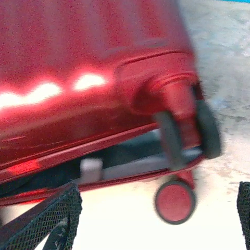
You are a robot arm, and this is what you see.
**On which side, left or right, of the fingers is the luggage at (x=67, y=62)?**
Left

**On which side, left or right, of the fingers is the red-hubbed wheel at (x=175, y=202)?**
Right

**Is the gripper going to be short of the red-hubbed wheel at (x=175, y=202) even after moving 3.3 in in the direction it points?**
Yep

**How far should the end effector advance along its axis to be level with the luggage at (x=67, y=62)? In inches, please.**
3.5 in

